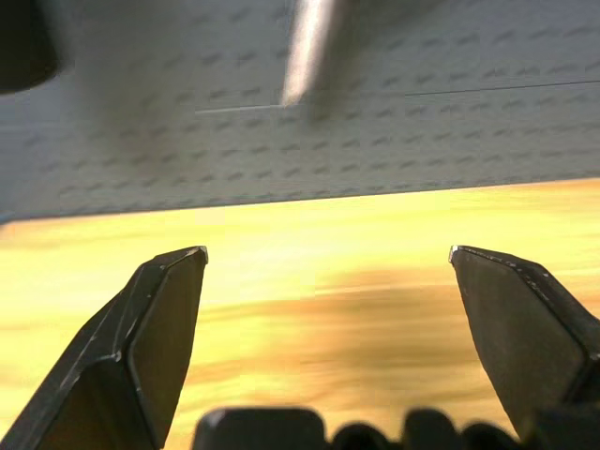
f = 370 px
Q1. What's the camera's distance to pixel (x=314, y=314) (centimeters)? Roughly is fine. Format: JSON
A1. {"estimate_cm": 25}

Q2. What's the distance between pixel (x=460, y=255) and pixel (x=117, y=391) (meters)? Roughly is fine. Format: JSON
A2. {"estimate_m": 0.09}

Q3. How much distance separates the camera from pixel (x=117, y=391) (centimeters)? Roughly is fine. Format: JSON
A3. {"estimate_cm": 6}

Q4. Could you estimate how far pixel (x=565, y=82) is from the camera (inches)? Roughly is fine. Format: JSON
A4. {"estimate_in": 10}

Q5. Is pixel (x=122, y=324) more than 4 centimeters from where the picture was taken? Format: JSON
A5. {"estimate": true}

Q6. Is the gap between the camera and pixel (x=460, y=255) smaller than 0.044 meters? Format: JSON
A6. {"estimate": false}

